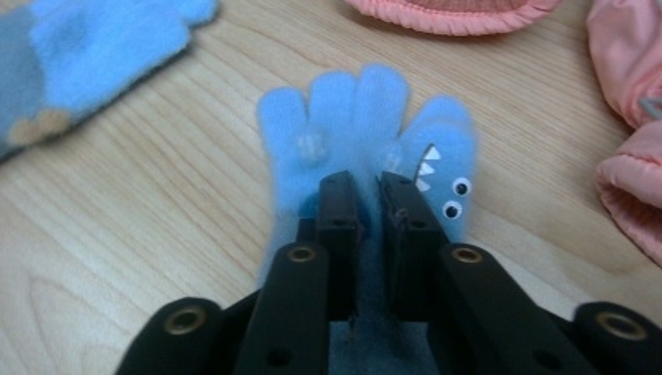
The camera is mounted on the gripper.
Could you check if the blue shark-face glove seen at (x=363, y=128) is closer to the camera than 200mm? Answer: Yes.
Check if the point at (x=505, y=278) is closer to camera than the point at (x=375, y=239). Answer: Yes.
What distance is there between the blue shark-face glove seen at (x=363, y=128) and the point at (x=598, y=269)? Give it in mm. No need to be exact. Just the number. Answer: 87
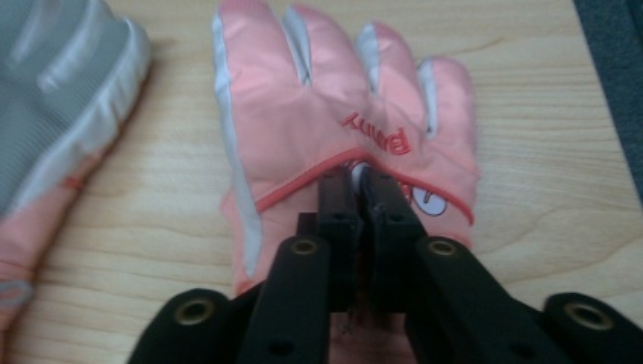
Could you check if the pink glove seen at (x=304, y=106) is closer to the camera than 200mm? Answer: Yes.
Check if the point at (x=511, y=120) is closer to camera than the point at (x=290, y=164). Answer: No.
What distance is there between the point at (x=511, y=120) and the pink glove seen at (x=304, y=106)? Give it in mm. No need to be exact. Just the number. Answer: 105
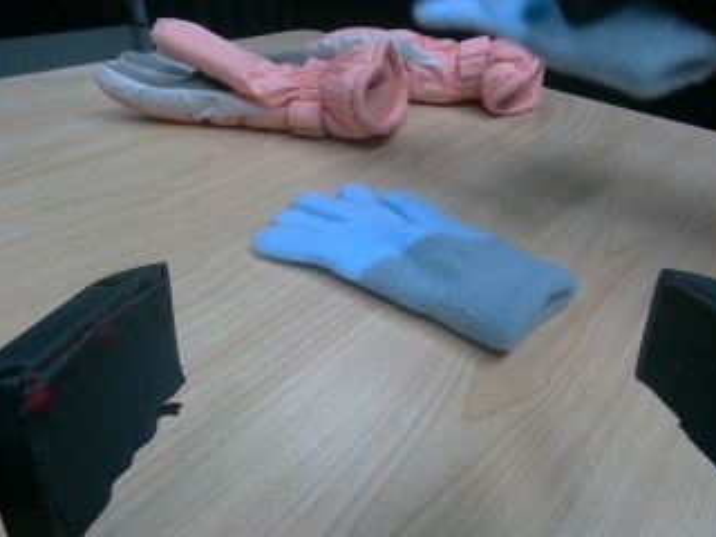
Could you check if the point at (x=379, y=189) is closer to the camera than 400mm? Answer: Yes.
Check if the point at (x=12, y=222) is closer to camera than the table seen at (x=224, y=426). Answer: No.
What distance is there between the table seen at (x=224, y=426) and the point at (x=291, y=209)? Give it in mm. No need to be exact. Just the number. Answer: 123
